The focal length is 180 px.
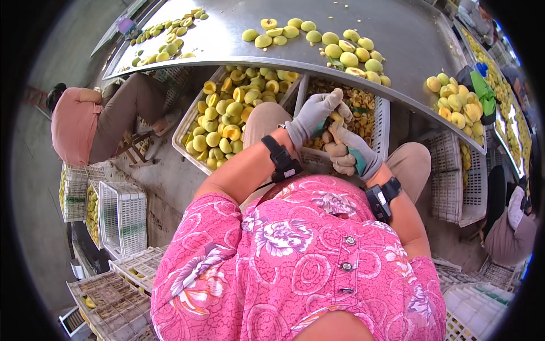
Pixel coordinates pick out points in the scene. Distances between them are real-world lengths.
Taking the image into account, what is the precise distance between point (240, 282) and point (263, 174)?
230mm

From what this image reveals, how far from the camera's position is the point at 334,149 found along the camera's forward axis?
0.34m

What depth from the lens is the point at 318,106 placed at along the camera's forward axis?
1.036ft

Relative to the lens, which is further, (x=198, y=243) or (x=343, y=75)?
(x=343, y=75)

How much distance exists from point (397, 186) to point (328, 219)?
0.17 m

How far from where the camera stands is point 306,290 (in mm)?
141

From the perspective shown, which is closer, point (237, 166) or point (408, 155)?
point (237, 166)

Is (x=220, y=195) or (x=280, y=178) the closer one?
(x=220, y=195)

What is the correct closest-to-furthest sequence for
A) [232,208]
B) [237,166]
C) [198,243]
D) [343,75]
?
1. [198,243]
2. [232,208]
3. [237,166]
4. [343,75]

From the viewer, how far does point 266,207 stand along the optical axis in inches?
9.94

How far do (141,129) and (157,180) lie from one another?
50.7 centimetres

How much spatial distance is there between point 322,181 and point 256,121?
241mm

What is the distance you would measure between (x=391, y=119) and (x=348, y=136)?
37.66 inches

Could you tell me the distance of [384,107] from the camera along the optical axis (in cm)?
56.2

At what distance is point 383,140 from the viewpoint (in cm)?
56.4

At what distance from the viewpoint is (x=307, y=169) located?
854mm

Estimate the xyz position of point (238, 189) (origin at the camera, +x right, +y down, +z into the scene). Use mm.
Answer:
(-73, 30, 320)

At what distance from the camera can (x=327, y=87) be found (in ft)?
2.37

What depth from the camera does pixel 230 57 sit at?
1.605 ft

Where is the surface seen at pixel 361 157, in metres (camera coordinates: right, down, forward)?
(0.167, -0.033, 0.318)

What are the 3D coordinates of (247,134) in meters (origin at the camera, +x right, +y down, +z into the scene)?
(-0.083, -0.110, 0.477)

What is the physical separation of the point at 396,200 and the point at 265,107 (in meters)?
0.40

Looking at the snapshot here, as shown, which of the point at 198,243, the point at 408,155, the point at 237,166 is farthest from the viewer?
the point at 408,155
